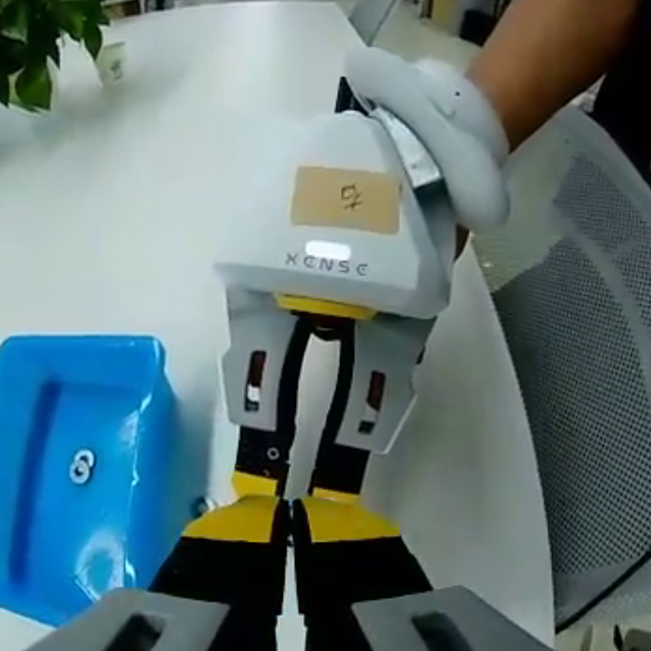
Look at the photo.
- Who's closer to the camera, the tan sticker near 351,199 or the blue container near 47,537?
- Closer: the tan sticker
